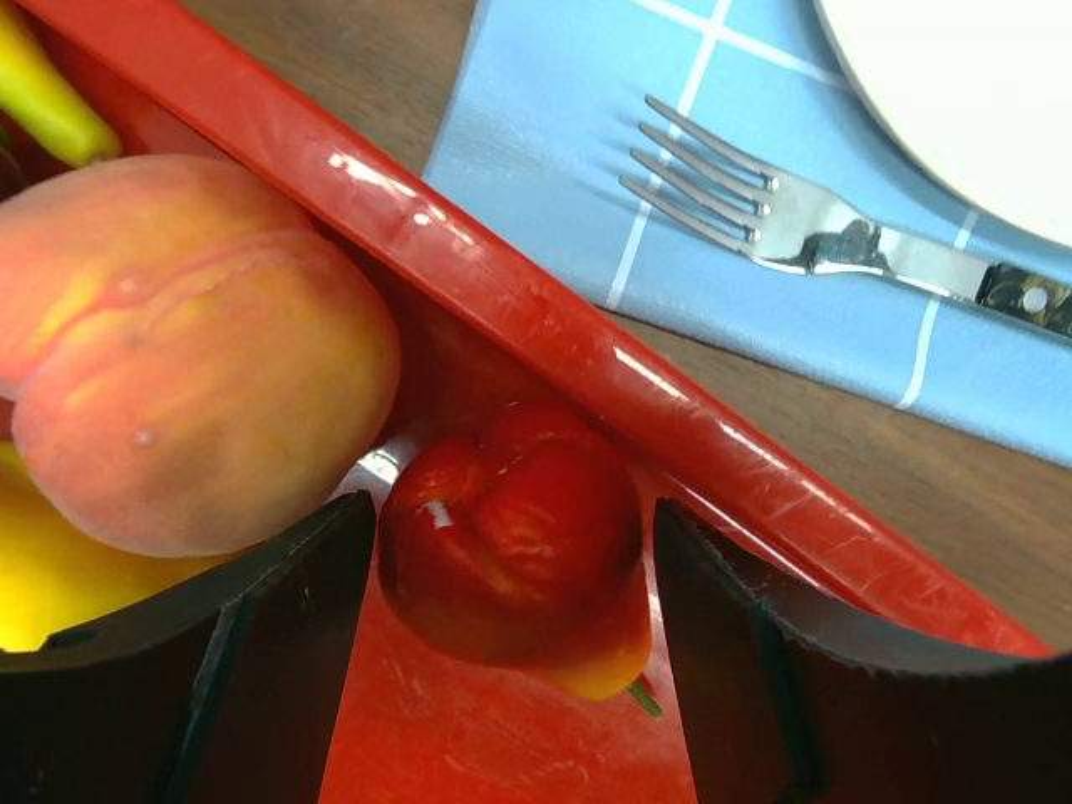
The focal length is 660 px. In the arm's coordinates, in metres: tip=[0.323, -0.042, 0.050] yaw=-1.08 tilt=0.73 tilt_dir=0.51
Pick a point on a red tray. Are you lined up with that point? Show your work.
Red tray: at (432, 729)
Going straight down, the gripper lands at: (510, 515)
Error right in the picture ≈ -0.026 m
Error up in the picture ≈ -0.076 m
Picture right, in the arm's axes = (cos(yaw), sin(yaw)) = (cos(-1.08), sin(-1.08)) = (0.471, -0.882)
Picture up, in the arm's axes = (-sin(yaw), cos(yaw)) = (0.882, 0.471)
Move = error right × picture right + error up × picture up = -0.026 × (0.471, -0.882) + (-0.076) × (0.882, 0.471) = (-0.079, -0.013) m
Goal = tip + move = (0.323, -0.042) + (-0.079, -0.013) = (0.244, -0.055) m
Length of the move = √((-0.079)² + (-0.013)²) = 0.080 m
Lined up (within 0.02 m)? 0.080 ≥ 0.02, so no
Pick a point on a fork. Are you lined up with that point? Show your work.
Fork: at (754, 208)
Going straight down, the gripper lands at: (510, 515)
Error right in the picture ≈ 0.062 m
Error up in the picture ≈ 0.073 m
Picture right, in the arm's axes = (cos(yaw), sin(yaw)) = (cos(-1.08), sin(-1.08)) = (0.471, -0.882)
Picture up, in the arm's axes = (-sin(yaw), cos(yaw)) = (0.882, 0.471)
Move = error right × picture right + error up × picture up = 0.062 × (0.471, -0.882) + 0.073 × (0.882, 0.471) = (0.094, -0.020) m
Goal = tip + move = (0.323, -0.042) + (0.094, -0.020) = (0.417, -0.062) m
Length of the move = √(0.094² + (-0.020)²) = 0.096 m
Lined up (within 0.02 m)? 0.096 ≥ 0.02, so no
